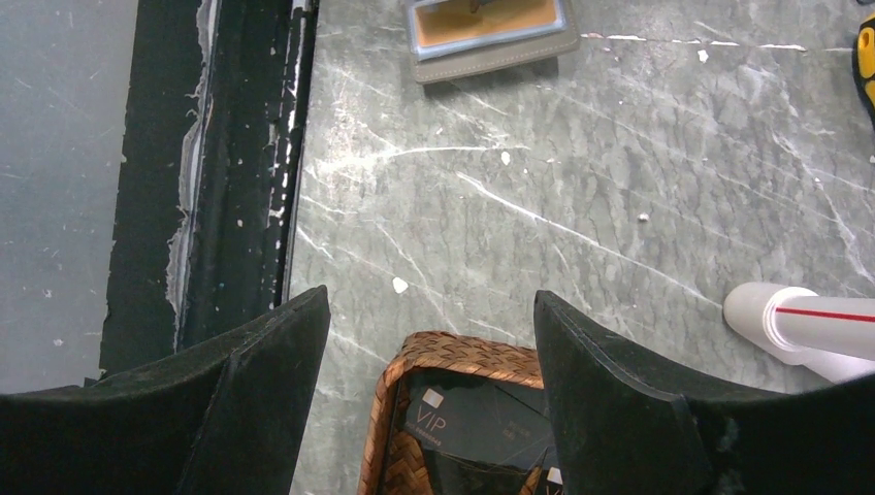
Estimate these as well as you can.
The estimated depth of the card holder at (478,61) from the camera is 0.281 m.
With respect to the fingers, the card holder at (478,61) is located on the right.
In the gripper's forward direction, the gap from the tips to the wicker tray at (432,350) measures 0.025 m.
The gold credit card at (448,25) lies ahead of the gripper tips, along the gripper axis, by 0.204 m.
